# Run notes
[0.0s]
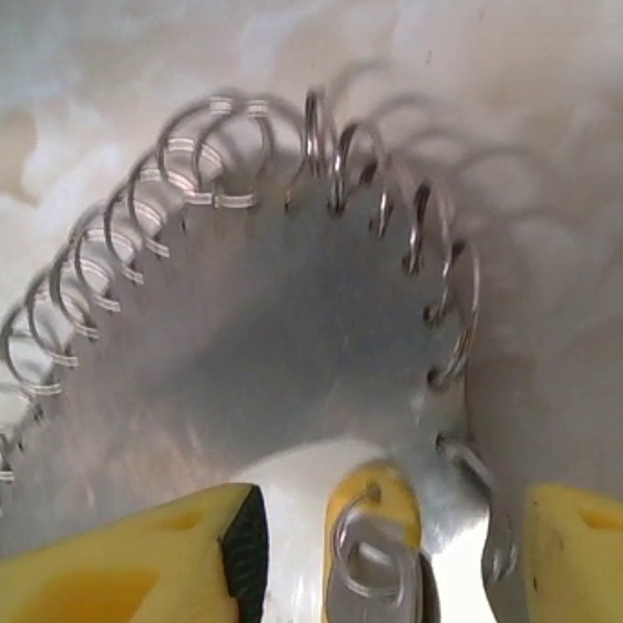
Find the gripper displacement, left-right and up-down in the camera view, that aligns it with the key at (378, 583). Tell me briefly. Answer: Jog 0.2 cm left and 3.0 cm down.
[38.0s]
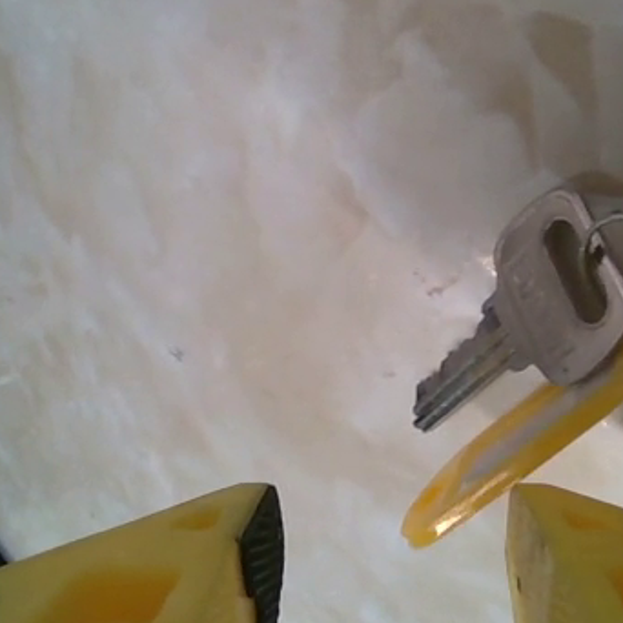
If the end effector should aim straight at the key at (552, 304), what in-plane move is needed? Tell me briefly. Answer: Move 2.2 cm right and 2.3 cm up to align with the key at (552, 304).
